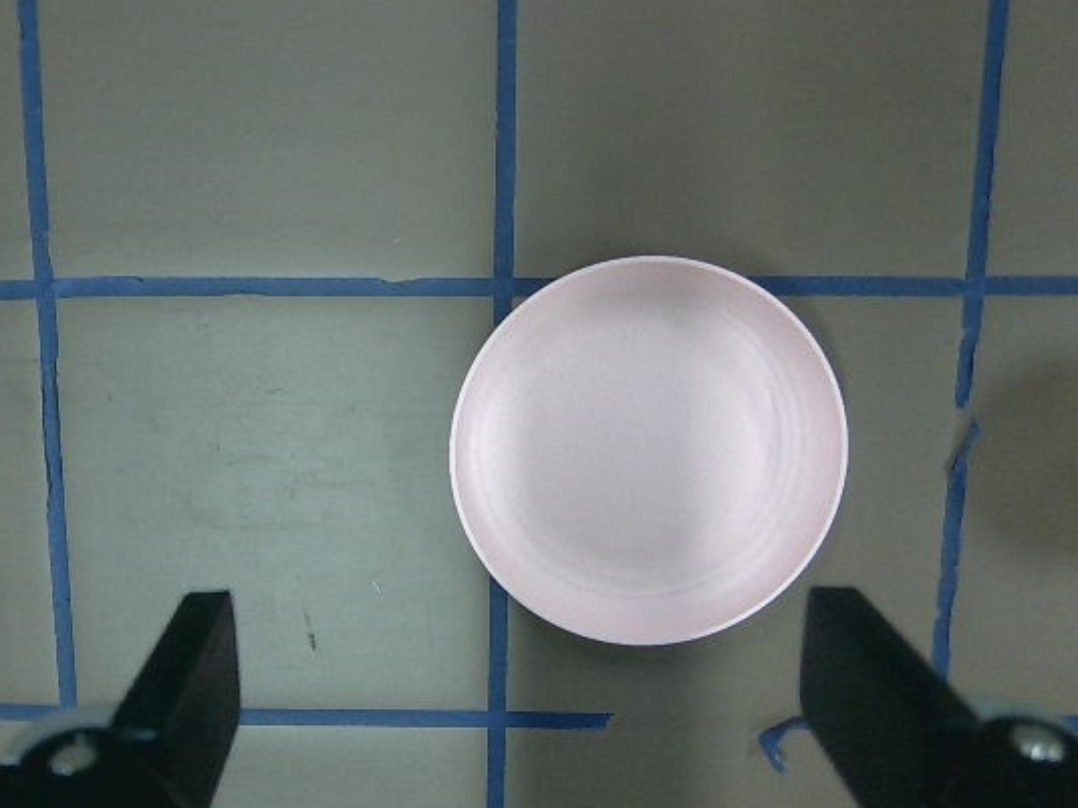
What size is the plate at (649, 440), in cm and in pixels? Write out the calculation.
Real size ≈ 19.5 cm
Edge pixels: (508, 590), (788, 310)
Apparent size = √((788 − 508)² + (590 − 310)²) = 396 px
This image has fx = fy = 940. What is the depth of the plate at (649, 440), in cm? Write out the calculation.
Depth = focal length × real size / apparent size = 940 × 19.5 / 396 = 46.3 cm
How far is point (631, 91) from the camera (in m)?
0.462
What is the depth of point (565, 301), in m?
0.460
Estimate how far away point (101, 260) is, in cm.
48.2
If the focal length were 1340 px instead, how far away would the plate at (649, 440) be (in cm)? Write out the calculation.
Depth = focal length × real size / apparent size = 1340 × 19.5 / 396 = 66.0 cm
